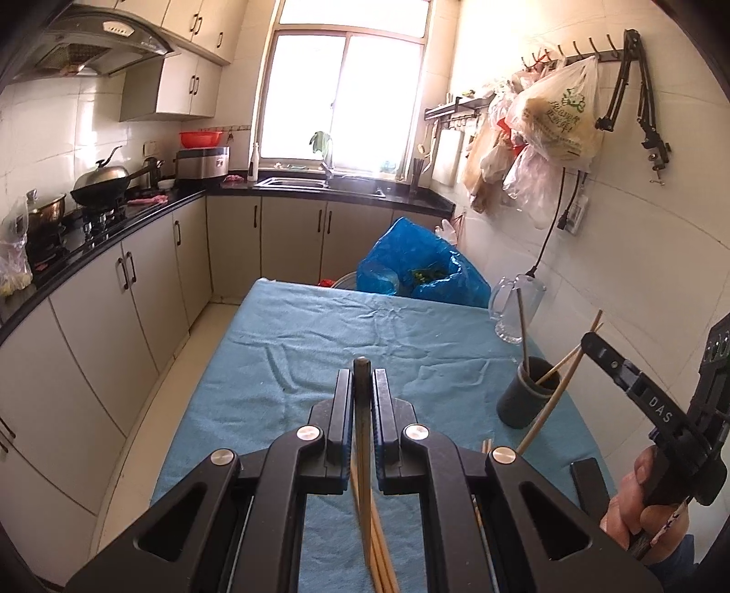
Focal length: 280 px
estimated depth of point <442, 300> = 76.0 centimeters
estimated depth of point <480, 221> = 117.1 centimeters
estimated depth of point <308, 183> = 160.9 centimeters
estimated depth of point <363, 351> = 51.0 centimeters
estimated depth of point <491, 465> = 6.3 centimeters
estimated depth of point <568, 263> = 63.0 centimeters
